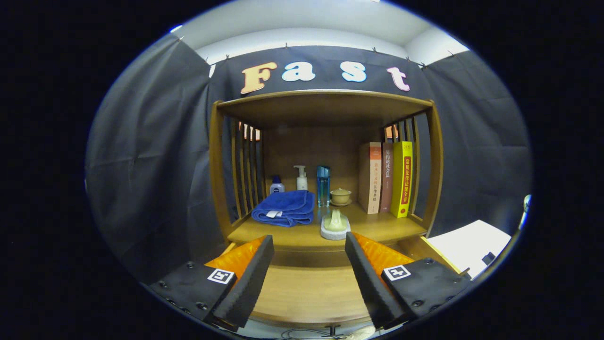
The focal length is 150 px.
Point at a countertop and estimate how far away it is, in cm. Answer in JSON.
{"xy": [377, 226], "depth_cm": 39.3}
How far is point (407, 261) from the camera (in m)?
0.07
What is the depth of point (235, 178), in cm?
42.2
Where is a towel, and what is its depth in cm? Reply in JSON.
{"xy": [284, 208], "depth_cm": 45.7}
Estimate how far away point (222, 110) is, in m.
0.32
